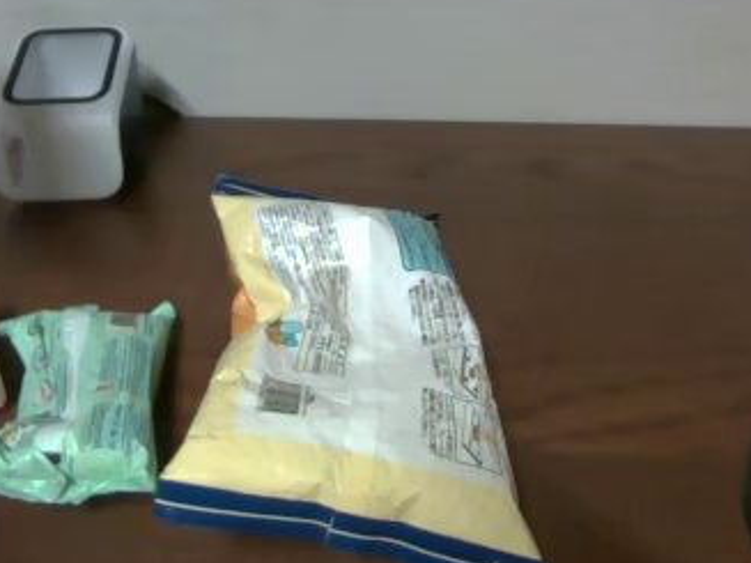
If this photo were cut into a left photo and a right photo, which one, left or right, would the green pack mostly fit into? left
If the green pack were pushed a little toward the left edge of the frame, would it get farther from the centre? yes
